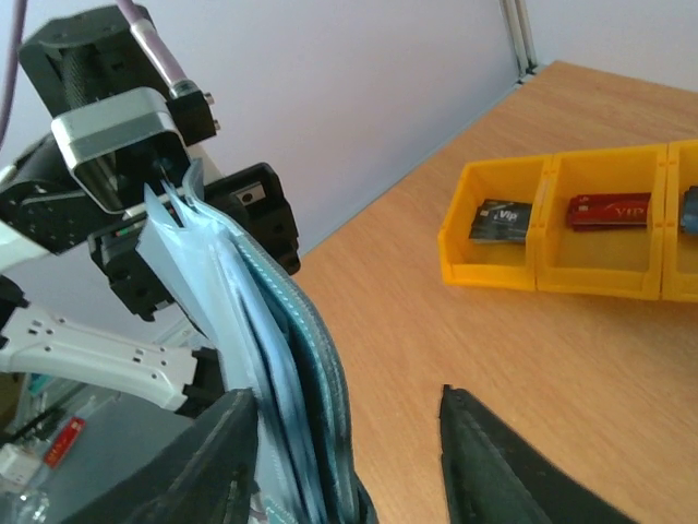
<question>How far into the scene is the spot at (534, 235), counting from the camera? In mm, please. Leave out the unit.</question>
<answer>490</answer>
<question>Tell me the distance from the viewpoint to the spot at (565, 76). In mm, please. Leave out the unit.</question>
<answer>751</answer>
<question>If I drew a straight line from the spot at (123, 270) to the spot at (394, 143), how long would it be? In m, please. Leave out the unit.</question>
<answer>0.695</answer>
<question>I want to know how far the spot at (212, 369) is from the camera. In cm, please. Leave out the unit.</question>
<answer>52.4</answer>
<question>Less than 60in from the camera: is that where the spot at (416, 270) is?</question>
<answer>Yes.</answer>
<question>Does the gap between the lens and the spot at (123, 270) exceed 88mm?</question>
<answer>Yes.</answer>
